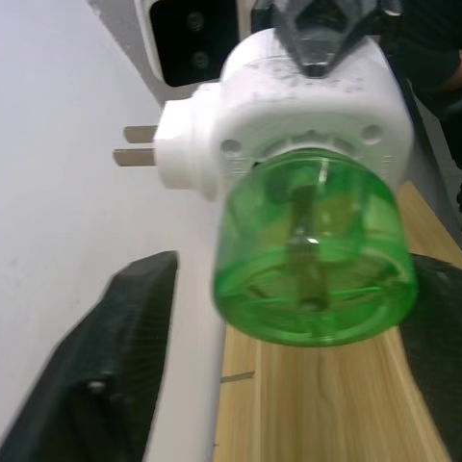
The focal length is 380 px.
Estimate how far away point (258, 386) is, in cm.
41.4
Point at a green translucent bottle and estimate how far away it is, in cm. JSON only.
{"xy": [313, 271], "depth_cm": 7.8}
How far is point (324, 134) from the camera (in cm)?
9.1
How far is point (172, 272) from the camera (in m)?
0.081
